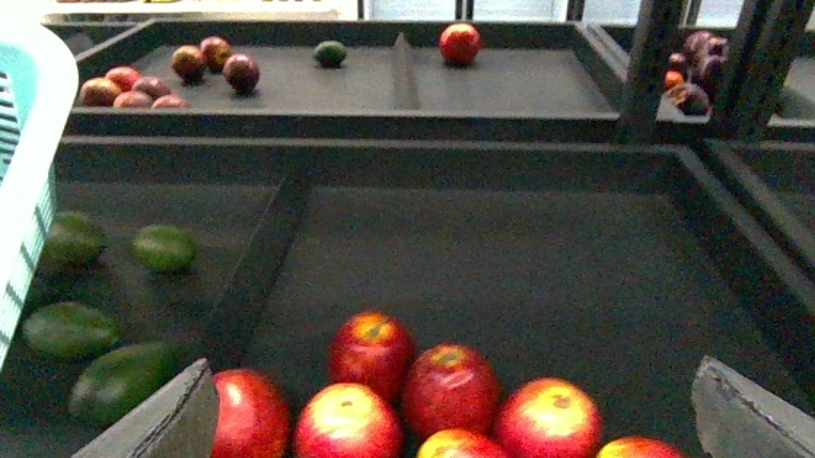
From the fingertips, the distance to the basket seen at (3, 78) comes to 36.2 cm.
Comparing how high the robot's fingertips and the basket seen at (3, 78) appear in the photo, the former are lower.
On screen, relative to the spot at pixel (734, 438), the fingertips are higher.
